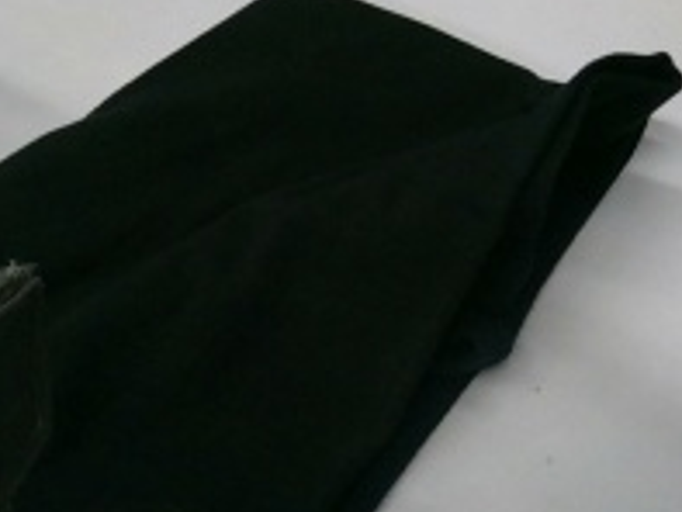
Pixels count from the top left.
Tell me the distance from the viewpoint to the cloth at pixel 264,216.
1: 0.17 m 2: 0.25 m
2
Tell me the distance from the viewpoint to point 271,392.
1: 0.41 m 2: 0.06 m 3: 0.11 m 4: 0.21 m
4
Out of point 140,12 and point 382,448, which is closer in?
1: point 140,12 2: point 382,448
2
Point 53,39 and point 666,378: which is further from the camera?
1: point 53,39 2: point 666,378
1
